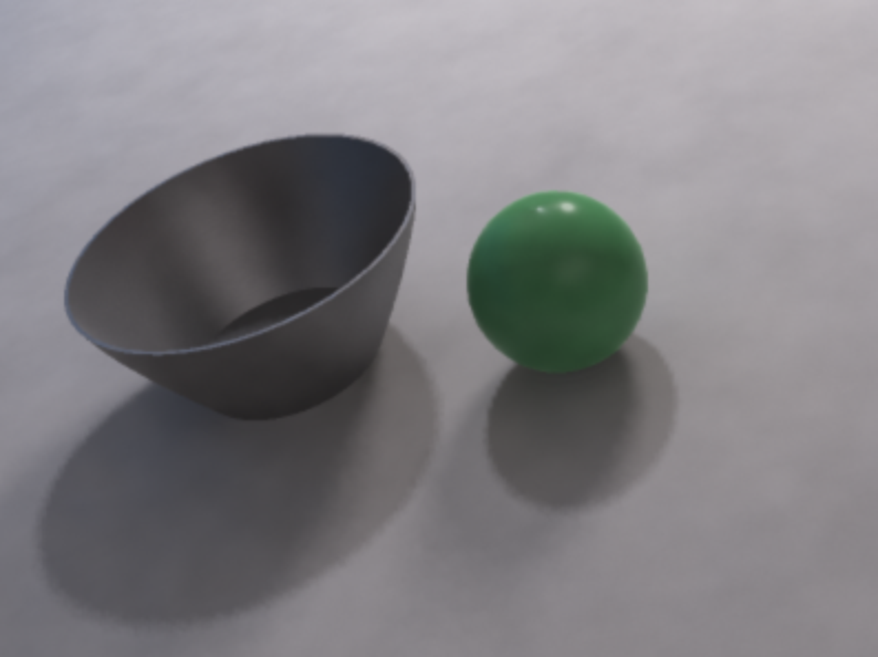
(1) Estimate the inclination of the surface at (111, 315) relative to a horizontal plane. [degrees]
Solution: 63 deg
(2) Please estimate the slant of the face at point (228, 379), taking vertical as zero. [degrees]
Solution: 27 deg
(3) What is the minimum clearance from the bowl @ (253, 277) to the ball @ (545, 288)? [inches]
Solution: 1.0 inches
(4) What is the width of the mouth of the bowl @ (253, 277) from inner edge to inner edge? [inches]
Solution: 5.5 inches
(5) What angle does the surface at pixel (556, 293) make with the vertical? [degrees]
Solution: 28 deg
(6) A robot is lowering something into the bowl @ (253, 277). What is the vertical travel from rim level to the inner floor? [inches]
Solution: 2.2 inches
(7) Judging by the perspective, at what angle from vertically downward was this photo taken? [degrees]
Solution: 55 deg
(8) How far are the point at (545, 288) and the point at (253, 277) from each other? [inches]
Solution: 6.9 inches
